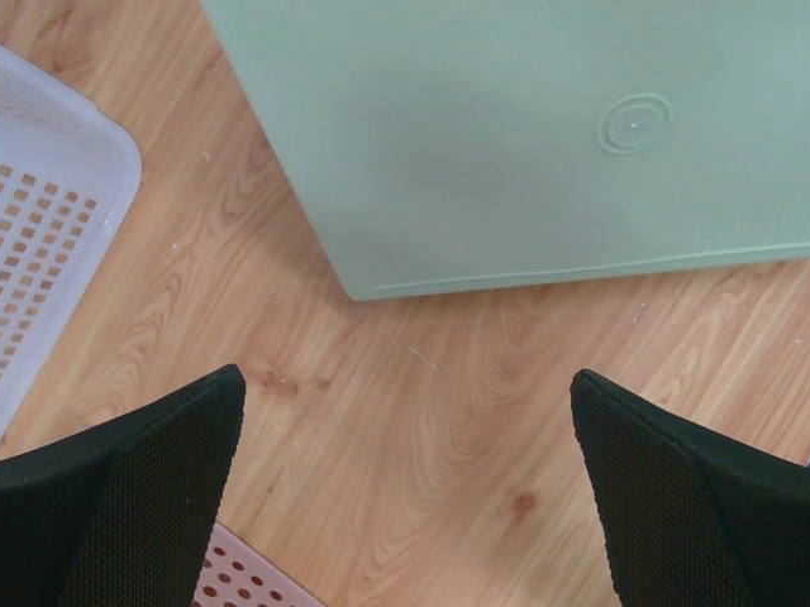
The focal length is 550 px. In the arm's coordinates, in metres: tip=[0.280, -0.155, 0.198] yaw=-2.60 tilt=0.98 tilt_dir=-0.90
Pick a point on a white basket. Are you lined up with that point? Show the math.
White basket: at (1, 170)
Going straight down, the gripper lands at: (468, 369)
Gap right in the image ≈ -0.258 m
Gap up in the image ≈ 0.109 m
Image right, in the arm's axes = (cos(yaw), sin(yaw)) = (cos(-2.60), sin(-2.60)) = (-0.857, -0.516)
Image up, in the arm's axes = (-sin(yaw), cos(yaw)) = (0.516, -0.857)
Move = gap right * image right + gap up * image up = -0.258 * (-0.857, -0.516) + 0.109 * (0.516, -0.857) = (0.277, 0.040) m
Goal = tip + move = (0.280, -0.155) + (0.277, 0.040) = (0.557, -0.115) m
Distance to move = sqrt(0.277^2 + 0.040^2) = 0.280 m
Lined up (within 0.02 m)? 0.280 >= 0.02, so no
